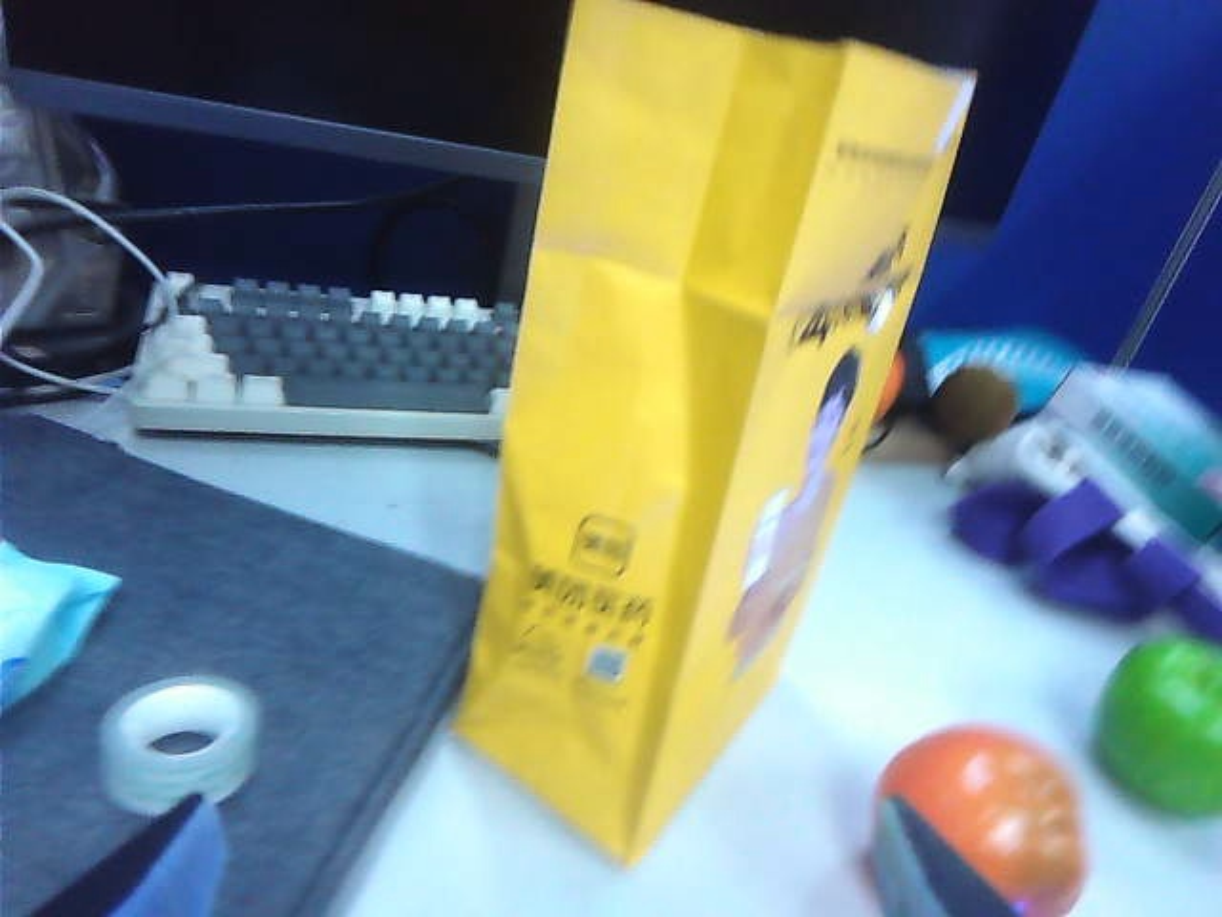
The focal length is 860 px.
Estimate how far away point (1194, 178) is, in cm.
85.8
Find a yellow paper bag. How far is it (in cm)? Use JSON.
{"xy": [745, 186], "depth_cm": 23.5}
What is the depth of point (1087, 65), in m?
0.746
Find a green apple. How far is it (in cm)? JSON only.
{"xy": [1159, 707], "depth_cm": 40.7}
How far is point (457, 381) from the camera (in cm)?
56.0
